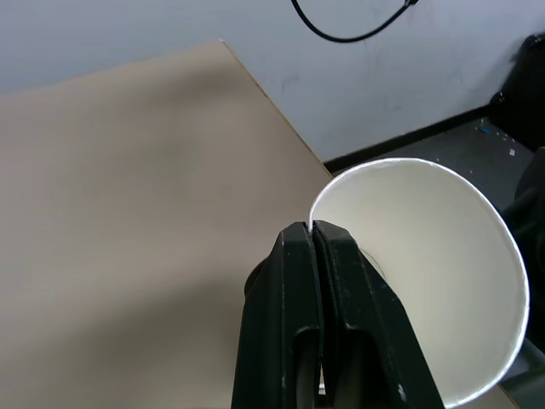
is the spot at pixel (381, 70) behind the spot at pixel (341, 186) depth-wise
A. Yes
B. No
-> A
What's the depth to the spot at pixel (411, 213)?
A. 12 cm
B. 3 cm
C. 24 cm
D. 6 cm
-> A
the spot at pixel (503, 225) or the spot at pixel (368, 297) nearer to camera
A. the spot at pixel (368, 297)
B. the spot at pixel (503, 225)
-> A
Does the camera see the spot at pixel (469, 197) from a shorter distance than the spot at pixel (380, 280)?
A. Yes
B. No
-> B
Distance, the spot at pixel (503, 225) to the spot at pixel (380, 280)?
A. 6 cm
B. 9 cm
C. 12 cm
D. 4 cm
-> A
